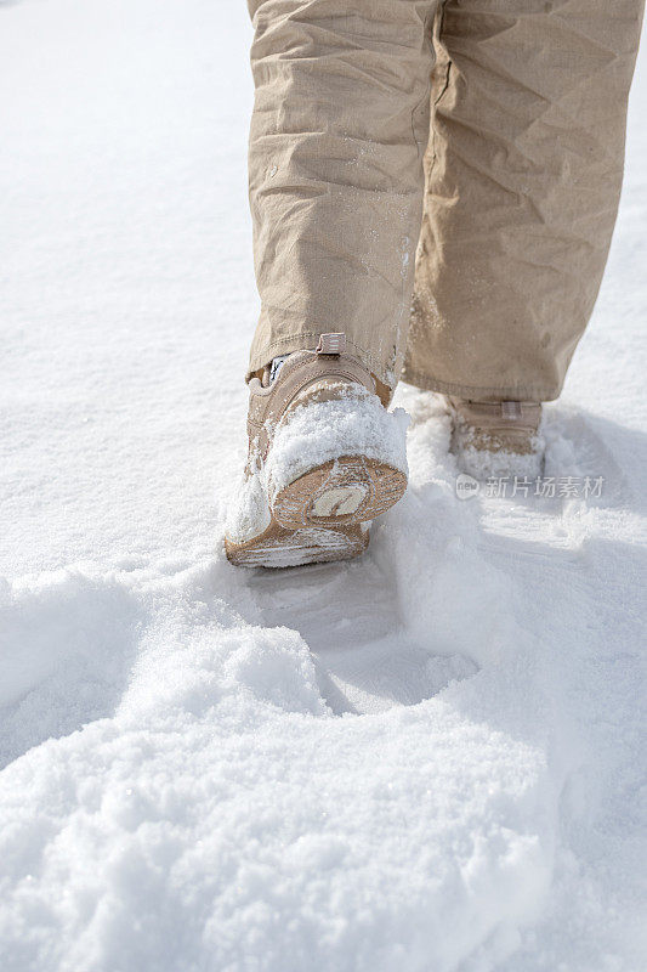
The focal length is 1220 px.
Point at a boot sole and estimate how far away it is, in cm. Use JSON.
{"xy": [322, 514], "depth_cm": 83.8}
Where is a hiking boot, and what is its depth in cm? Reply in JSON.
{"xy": [315, 461], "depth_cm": 78.8}
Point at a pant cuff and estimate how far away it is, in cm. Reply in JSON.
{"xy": [481, 391], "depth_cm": 109.1}
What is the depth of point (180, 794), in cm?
70.4
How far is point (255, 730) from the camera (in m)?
0.762
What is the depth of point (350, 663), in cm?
87.7
